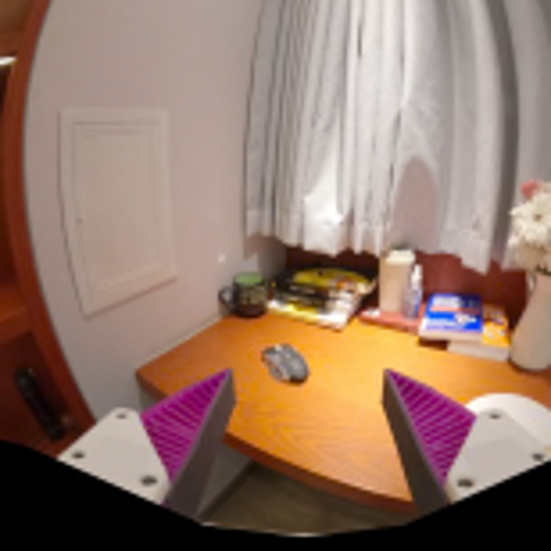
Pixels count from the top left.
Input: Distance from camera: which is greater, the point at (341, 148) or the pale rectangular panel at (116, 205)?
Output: The point at (341, 148).
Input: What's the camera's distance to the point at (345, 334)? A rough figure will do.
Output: 73 centimeters.
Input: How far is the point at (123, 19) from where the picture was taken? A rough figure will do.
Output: 37 centimeters.
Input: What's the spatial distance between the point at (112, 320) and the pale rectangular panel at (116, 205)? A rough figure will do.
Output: 22 centimeters.
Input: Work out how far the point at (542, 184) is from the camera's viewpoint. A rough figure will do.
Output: 42 centimeters.
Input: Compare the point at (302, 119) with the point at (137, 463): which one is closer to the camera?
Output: The point at (137, 463).
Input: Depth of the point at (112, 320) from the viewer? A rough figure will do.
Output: 54 centimeters.
